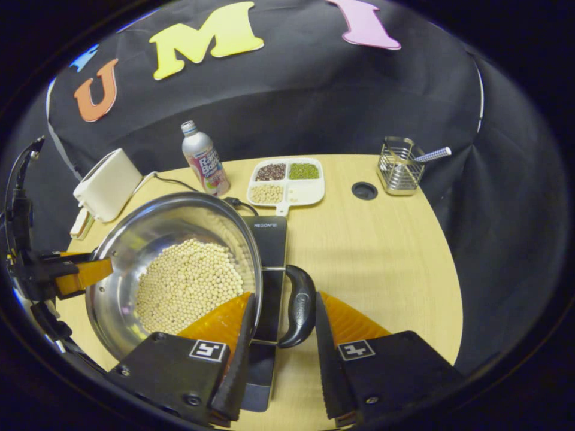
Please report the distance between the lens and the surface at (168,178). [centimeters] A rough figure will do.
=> Depth: 51 centimeters.
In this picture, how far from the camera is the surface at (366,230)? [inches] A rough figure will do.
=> Approximately 11 inches.
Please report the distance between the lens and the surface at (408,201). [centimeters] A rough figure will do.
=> It's roughly 32 centimeters from the lens.
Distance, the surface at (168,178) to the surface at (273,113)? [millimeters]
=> Approximately 384 millimeters.
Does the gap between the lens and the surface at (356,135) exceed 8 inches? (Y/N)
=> Y
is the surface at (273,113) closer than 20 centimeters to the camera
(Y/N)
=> N
